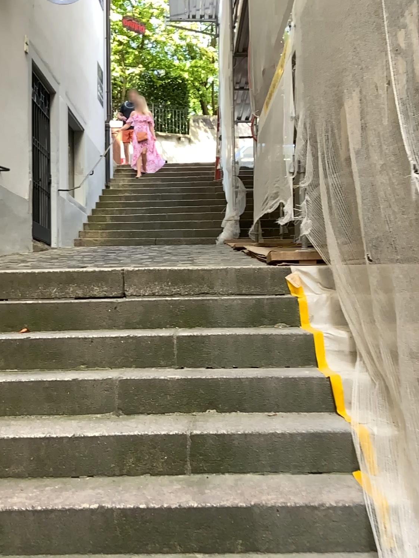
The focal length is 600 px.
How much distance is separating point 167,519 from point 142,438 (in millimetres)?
401

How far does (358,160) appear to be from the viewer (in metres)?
2.45

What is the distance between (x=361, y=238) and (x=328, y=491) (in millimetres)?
1035

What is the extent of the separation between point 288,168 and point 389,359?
220 cm

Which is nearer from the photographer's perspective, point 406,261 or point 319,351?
point 406,261

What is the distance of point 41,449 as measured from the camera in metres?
2.29

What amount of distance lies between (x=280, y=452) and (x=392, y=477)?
1.38 feet

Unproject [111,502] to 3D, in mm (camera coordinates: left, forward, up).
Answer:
(323, 1979, -739)

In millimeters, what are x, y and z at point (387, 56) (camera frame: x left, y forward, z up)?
(-622, 2096, 780)

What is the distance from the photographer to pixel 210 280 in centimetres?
342

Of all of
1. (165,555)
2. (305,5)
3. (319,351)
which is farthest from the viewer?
(305,5)

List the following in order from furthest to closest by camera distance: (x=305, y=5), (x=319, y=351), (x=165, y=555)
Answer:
1. (x=305, y=5)
2. (x=319, y=351)
3. (x=165, y=555)

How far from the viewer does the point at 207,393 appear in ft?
8.46

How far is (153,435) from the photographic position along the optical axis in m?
2.29

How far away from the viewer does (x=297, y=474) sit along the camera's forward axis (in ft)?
7.16

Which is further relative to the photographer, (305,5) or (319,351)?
(305,5)

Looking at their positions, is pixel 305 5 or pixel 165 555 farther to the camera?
pixel 305 5

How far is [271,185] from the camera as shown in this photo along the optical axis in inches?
180

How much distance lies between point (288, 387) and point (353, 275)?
1.93 feet

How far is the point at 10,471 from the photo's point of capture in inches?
88.3

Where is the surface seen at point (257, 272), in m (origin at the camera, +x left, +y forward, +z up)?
(-0.29, 3.55, 0.04)

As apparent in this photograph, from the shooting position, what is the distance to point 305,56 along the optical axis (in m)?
3.39

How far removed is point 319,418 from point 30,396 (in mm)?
1240
